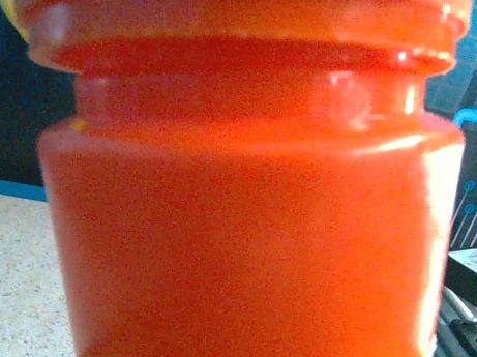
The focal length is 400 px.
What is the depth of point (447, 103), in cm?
60.5
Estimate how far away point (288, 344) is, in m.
0.048
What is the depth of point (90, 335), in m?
0.055
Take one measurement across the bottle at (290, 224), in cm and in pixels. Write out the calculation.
Physical size ≈ 5.4 cm
Edges: (54, 224), (448, 224)
Apparent size = 448 - 54 = 394 px
